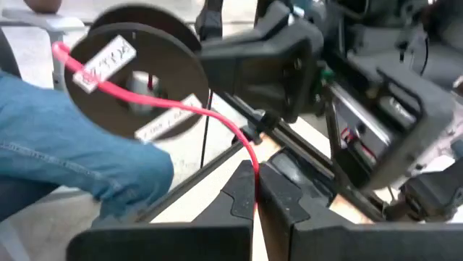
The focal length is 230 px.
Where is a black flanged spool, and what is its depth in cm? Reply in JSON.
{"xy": [139, 13], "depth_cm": 11.8}
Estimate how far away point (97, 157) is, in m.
0.48
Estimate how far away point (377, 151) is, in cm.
9.7
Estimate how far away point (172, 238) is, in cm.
3.5
